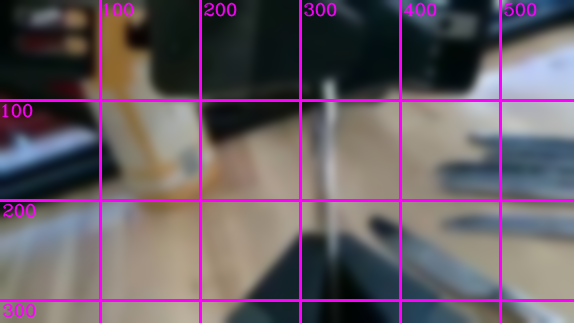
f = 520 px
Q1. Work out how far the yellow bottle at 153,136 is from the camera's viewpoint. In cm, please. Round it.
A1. The camera sees the yellow bottle at 153,136 at a depth of 42 cm.

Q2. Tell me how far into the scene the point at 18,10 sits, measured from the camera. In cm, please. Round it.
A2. Along the camera's viewing axis, the point at 18,10 is 17 cm out.

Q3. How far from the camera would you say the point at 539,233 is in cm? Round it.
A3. From where the picture was taken, the point at 539,233 is about 32 cm away.

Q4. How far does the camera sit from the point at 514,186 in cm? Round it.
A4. Seen from the camera, the point at 514,186 lies at a depth of 37 cm.

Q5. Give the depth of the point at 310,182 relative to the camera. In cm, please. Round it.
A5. Measured from the camera, the point at 310,182 is 45 cm away.

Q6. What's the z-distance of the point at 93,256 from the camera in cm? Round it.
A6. From the viewpoint of this photo, the point at 93,256 is 43 cm away.

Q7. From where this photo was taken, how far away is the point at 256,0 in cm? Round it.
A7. The point at 256,0 has a depth from the camera of 13 cm.

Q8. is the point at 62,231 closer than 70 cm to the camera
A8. yes

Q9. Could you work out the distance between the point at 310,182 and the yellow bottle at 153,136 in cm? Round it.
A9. The segment joining the point at 310,182 and the yellow bottle at 153,136 has a length of 14 cm.

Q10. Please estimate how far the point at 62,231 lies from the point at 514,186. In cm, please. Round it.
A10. The estimated distance from the point at 514,186 to the point at 62,231 is 39 cm.

